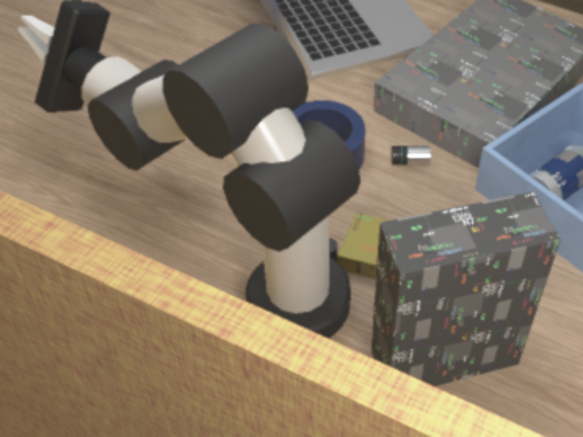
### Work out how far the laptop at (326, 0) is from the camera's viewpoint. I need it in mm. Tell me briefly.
The laptop at (326, 0) is at a depth of 1290 millimeters.

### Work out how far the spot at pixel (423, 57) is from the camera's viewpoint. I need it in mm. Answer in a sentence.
The spot at pixel (423, 57) is at a depth of 1126 millimeters.

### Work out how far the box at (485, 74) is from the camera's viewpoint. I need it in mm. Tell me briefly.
The box at (485, 74) is at a depth of 1098 millimeters.

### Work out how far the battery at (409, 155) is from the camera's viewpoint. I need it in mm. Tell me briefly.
The battery at (409, 155) is at a depth of 1042 millimeters.

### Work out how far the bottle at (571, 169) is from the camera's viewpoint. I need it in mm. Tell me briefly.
The bottle at (571, 169) is at a depth of 971 millimeters.

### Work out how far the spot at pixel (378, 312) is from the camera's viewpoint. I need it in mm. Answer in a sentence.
The spot at pixel (378, 312) is at a depth of 794 millimeters.

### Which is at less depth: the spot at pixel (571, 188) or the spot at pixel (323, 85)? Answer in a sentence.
Out of the spot at pixel (571, 188) and the spot at pixel (323, 85), closest to the camera is the spot at pixel (571, 188).

